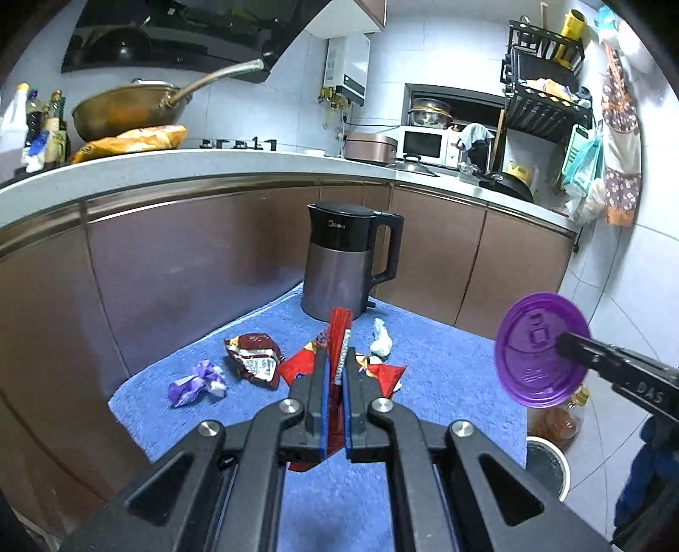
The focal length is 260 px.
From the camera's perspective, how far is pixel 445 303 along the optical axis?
1.203 m

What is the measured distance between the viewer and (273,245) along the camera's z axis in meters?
0.580

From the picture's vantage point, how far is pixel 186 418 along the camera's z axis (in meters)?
0.289

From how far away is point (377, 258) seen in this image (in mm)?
1250

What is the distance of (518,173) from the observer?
115.8cm

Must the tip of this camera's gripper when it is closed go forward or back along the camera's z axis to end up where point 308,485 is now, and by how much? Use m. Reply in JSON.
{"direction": "forward", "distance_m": 0.109}

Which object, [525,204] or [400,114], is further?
[400,114]

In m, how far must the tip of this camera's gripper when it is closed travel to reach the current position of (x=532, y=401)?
0.162

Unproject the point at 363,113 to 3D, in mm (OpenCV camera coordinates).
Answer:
(197, -1225, 1553)

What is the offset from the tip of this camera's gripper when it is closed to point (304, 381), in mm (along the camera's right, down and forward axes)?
(-11, 1, -38)

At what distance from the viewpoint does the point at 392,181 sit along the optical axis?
1.122m

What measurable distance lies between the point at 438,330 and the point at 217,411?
1.608ft

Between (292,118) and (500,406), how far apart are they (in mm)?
1483

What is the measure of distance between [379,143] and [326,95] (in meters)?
0.452

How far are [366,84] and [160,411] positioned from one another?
6.776 feet

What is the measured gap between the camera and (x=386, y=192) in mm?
1110

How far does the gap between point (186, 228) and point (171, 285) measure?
3.90 inches

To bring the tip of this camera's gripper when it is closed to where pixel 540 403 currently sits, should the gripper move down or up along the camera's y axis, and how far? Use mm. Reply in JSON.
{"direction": "down", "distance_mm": 56}

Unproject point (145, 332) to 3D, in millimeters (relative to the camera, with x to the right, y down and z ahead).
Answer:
(-319, 78, 347)

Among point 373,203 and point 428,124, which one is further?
point 428,124

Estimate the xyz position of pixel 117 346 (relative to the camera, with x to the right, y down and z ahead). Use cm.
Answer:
(-35.1, 9.7, 30.0)

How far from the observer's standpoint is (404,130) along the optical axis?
1.480 m

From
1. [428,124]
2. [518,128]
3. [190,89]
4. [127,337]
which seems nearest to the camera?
[127,337]

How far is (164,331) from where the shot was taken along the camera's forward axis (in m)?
0.381

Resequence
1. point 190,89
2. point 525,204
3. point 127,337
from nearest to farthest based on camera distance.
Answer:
point 127,337
point 190,89
point 525,204

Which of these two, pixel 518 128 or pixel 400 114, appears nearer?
pixel 518 128

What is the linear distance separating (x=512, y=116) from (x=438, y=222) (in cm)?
84.4
